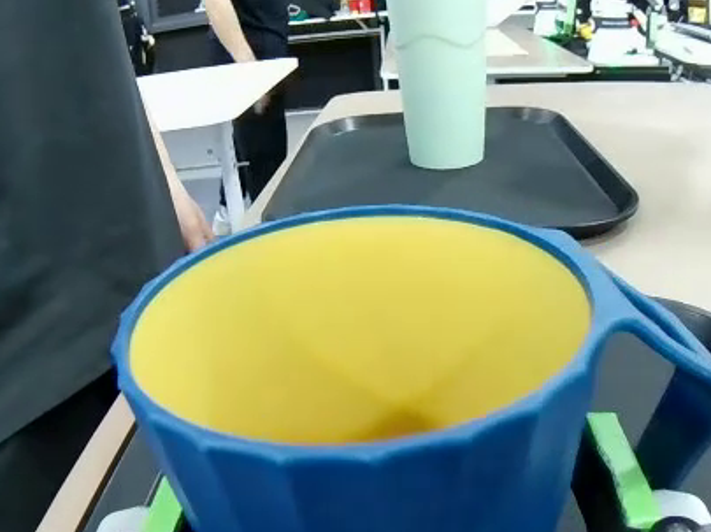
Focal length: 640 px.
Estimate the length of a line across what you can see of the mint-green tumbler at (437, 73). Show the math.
Real size ≈ 7.1 cm
Edge pixels: (399, 73), (485, 73)
Apparent size = 485 − 399 = 86 px
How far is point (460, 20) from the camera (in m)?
0.48
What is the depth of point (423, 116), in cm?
52.3
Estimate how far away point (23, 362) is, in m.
0.28
